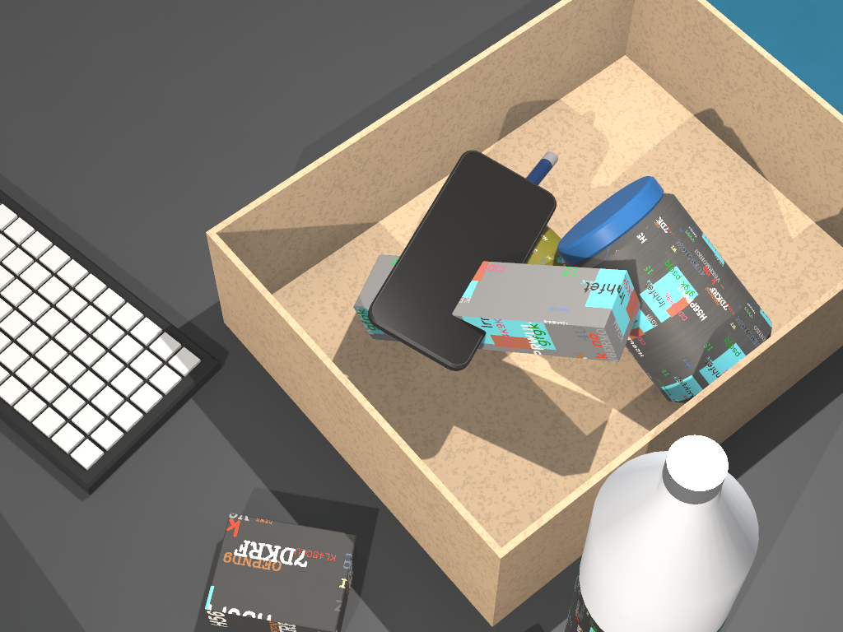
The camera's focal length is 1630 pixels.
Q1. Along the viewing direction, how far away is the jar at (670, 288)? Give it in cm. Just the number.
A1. 107.6

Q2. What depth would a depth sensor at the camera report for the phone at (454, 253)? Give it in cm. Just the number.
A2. 110.3

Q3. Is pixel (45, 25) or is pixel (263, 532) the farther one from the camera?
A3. pixel (45, 25)

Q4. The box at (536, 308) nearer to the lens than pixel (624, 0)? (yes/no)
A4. yes

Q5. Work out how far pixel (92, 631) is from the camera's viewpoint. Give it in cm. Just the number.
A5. 107.4

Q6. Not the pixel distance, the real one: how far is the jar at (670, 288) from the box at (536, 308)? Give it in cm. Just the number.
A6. 9.2

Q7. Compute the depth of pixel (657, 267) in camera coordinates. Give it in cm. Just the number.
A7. 107.4

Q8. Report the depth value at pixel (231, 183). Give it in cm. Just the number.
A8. 125.4

